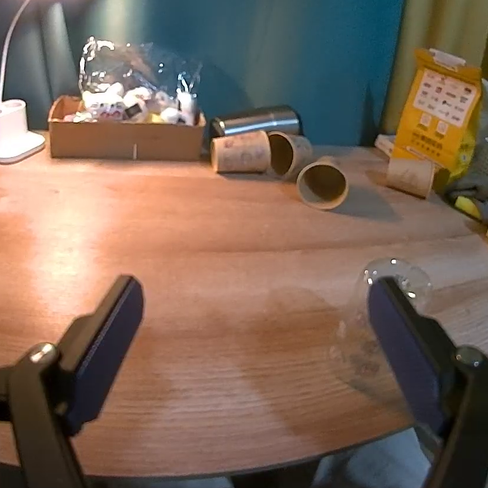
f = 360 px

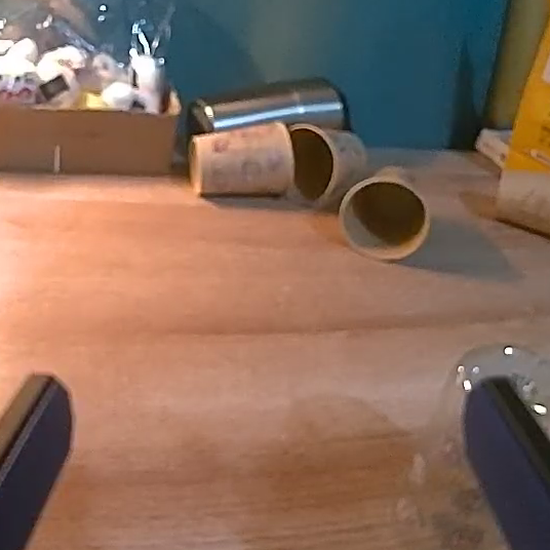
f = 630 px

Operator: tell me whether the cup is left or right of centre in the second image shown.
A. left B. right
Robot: B
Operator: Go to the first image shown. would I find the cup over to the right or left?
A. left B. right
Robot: B
